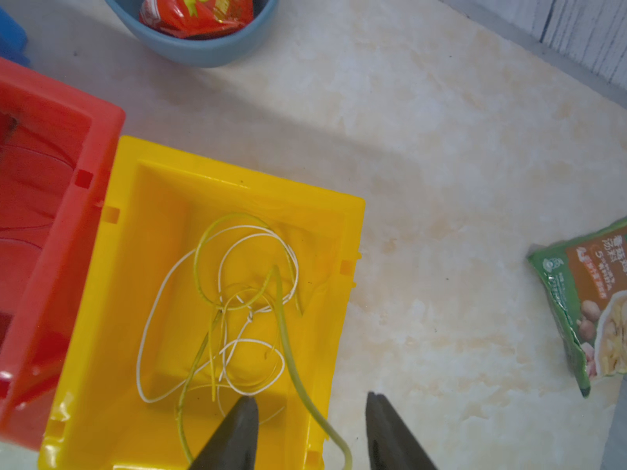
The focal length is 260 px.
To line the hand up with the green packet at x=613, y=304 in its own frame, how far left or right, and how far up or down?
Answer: The alignment correction needed for the green packet at x=613, y=304 in the gripper's frame is 26.9cm right and 5.8cm down.
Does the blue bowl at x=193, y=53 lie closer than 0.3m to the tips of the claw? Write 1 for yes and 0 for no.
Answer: 1
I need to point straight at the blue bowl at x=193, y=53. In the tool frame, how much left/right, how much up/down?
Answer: To line the gripper up with the blue bowl at x=193, y=53 in its own frame, it should move 7.6cm left and 11.7cm up.
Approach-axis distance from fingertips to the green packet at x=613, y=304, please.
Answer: Measured along the approach axis, the fingertips are short of the green packet at x=613, y=304 by 13.2cm.
